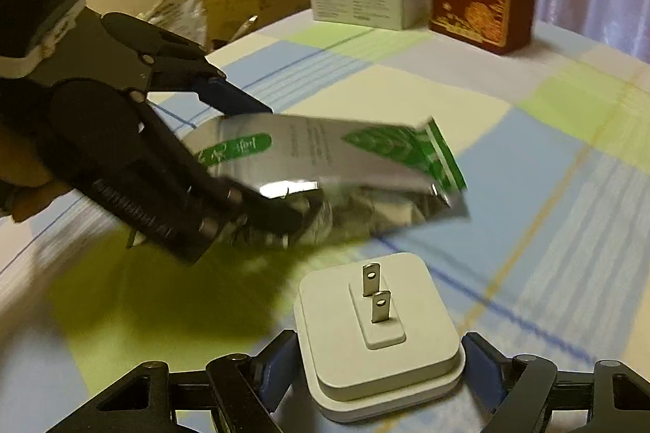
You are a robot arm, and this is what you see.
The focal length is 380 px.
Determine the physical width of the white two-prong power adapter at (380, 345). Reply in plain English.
roughly 5.2 cm

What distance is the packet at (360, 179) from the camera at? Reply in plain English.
About 18.5 cm.

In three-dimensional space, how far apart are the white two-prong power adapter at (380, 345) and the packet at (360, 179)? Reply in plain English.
9.1 cm or so.

